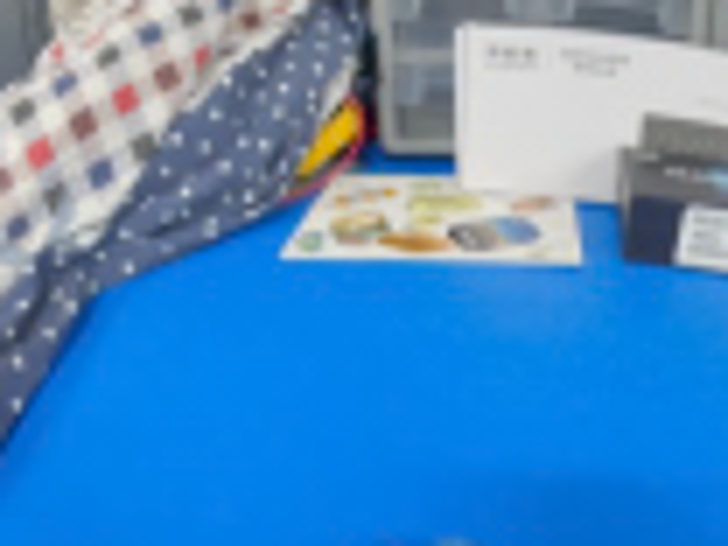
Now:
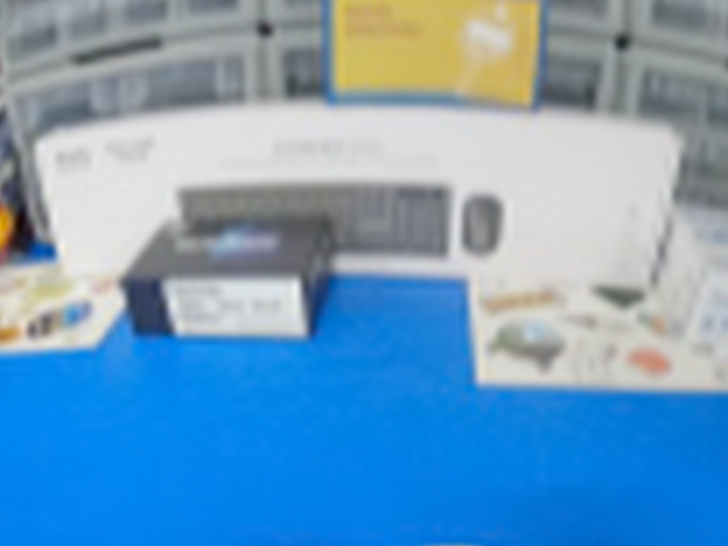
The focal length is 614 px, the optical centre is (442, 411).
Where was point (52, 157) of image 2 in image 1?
[481, 48]
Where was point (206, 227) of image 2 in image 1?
[682, 160]
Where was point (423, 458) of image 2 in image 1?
out of view
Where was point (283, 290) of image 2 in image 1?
out of view
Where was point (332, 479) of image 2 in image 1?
out of view
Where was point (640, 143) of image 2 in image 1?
out of view
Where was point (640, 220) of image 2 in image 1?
out of view
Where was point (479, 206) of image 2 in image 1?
out of view
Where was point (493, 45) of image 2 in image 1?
out of view
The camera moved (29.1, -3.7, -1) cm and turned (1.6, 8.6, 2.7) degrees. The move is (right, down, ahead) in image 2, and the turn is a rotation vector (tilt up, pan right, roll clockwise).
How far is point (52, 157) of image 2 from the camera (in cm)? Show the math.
Match in image 1: (481, 48)
Lens distortion: too large to triangulate
Estimated depth ≈ 41.1 cm
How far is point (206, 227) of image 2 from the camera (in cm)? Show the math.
Match in image 1: (682, 160)
Lens distortion: too large to triangulate
Estimated depth ≈ 44.1 cm
